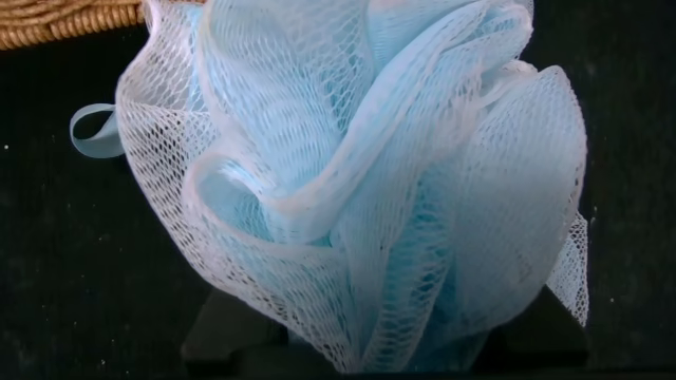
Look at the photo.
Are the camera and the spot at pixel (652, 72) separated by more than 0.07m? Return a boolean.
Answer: true
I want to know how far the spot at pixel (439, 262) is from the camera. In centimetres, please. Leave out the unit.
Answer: 7.0
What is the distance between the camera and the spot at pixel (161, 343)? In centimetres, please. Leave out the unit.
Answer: 13.7
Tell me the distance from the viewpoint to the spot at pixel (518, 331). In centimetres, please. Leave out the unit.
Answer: 6.9
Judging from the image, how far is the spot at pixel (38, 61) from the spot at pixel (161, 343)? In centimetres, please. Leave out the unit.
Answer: 12.2
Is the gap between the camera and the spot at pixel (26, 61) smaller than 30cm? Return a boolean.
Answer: true
